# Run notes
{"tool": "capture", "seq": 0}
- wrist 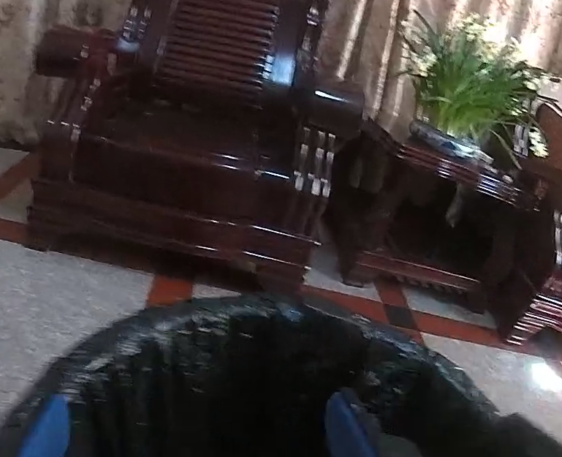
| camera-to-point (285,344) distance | 32 cm |
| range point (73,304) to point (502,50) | 146 cm |
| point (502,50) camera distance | 122 cm |
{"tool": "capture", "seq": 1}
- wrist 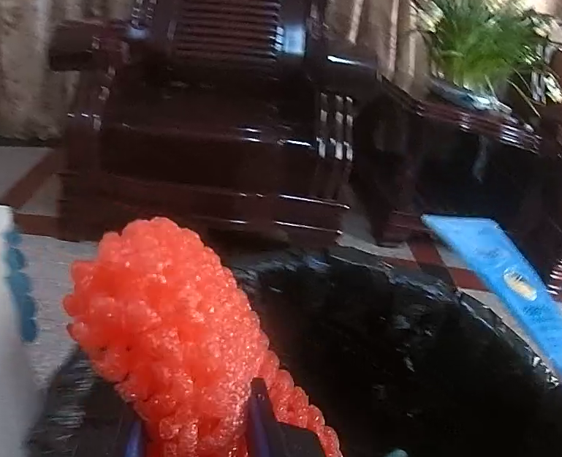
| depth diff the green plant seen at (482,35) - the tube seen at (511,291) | 105 cm |
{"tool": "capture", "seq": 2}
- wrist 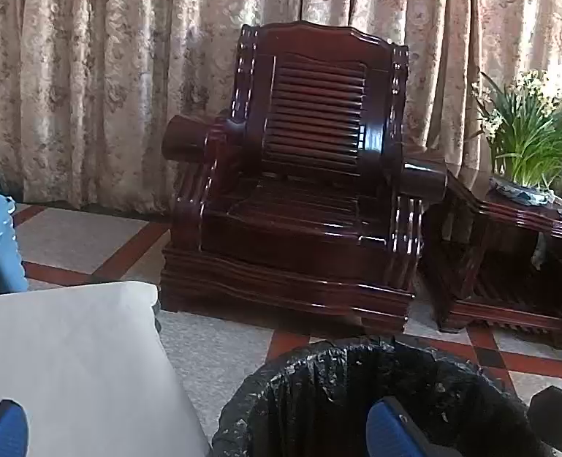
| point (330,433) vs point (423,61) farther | point (423,61) |
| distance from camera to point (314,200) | 158 cm |
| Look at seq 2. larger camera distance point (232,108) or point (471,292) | point (232,108) |
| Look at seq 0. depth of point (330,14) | 166 cm |
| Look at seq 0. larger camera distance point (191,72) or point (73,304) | point (191,72) |
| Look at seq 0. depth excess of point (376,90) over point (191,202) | 67 cm |
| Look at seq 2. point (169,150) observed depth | 127 cm |
